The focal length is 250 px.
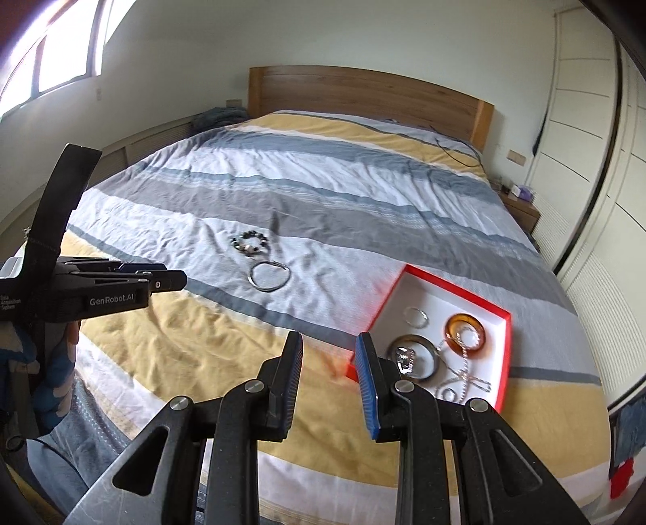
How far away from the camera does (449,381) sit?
283 millimetres

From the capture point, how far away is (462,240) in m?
0.537

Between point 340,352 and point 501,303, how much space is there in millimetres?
318

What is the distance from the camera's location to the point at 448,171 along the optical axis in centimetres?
108.1

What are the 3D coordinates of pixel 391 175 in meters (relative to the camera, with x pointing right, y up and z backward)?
(0.226, 0.359, -0.833)

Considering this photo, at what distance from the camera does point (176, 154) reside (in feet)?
2.888

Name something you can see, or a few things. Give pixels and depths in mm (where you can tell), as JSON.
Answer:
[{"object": "red box", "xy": [377, 319]}, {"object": "dark bangle", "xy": [393, 347]}, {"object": "silver chain", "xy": [464, 376]}, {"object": "wooden headboard", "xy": [363, 93], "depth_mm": 1390}, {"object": "dark cable", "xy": [461, 162]}, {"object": "beaded bracelet", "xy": [250, 242]}]

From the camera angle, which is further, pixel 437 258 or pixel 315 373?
pixel 437 258

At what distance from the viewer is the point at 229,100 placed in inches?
64.65

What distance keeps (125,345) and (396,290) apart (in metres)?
0.426

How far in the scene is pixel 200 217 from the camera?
20.00 inches

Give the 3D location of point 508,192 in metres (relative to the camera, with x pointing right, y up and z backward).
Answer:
(1.276, 0.586, -1.359)

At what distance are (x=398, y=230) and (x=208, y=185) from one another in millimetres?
547

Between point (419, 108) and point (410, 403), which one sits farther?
point (419, 108)

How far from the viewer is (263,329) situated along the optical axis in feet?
1.052

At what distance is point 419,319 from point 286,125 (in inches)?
54.32

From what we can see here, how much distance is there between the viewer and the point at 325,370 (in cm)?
28.6

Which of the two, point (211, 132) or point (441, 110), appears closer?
point (211, 132)
